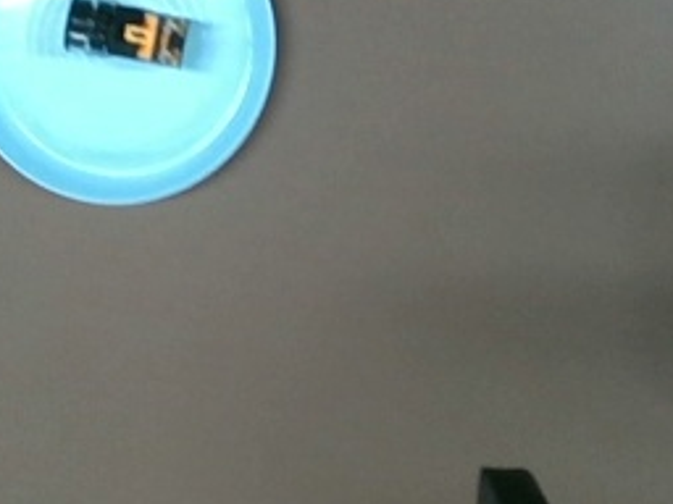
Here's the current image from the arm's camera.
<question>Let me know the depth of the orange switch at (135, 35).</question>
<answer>About 0.539 meters</answer>
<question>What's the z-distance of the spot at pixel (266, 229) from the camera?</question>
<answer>About 0.604 meters</answer>
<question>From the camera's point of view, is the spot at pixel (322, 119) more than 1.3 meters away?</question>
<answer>No</answer>
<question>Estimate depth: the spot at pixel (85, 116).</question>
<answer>About 0.581 meters</answer>
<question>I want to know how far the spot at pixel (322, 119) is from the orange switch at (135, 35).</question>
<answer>About 0.120 meters</answer>
